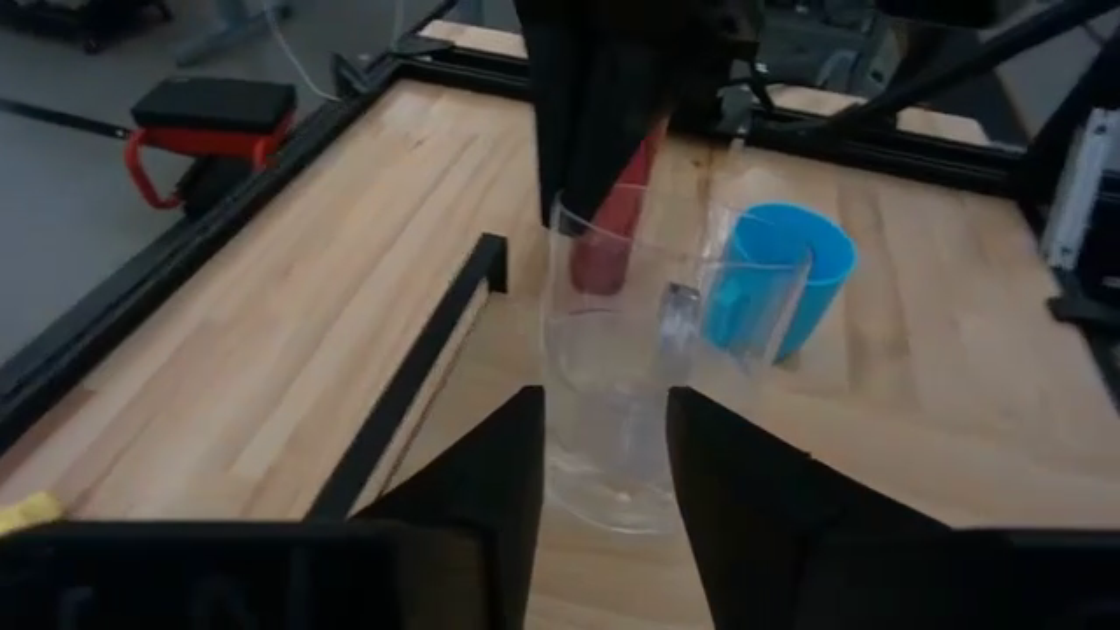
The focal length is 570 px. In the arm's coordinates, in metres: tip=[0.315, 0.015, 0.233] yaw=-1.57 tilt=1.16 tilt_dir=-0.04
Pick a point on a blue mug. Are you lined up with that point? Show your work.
Blue mug: at (833, 256)
Going straight down, the gripper lands: below the picture
Offset right in the picture ≈ 0.201 m
Offset up in the picture ≈ 0.266 m
Picture right, in the arm's axes = (cos(yaw), sin(yaw)) = (cos(-1.57), sin(-1.57)) = (0.001, -1.000)
Picture up, in the arm's axes = (-sin(yaw), cos(yaw)) = (1.000, 0.001)
Move = offset right × picture right + offset up × picture up = 0.201 × (0.001, -1.000) + 0.266 × (1.000, 0.001) = (0.266, -0.201) m
Goal = tip + move = (0.315, 0.015) + (0.266, -0.201) = (0.581, -0.186) m
Distance to move = √(0.266² + (-0.201)²) = 0.333 m
Lined up (within 0.02 m)? 0.333 ≥ 0.02, so no
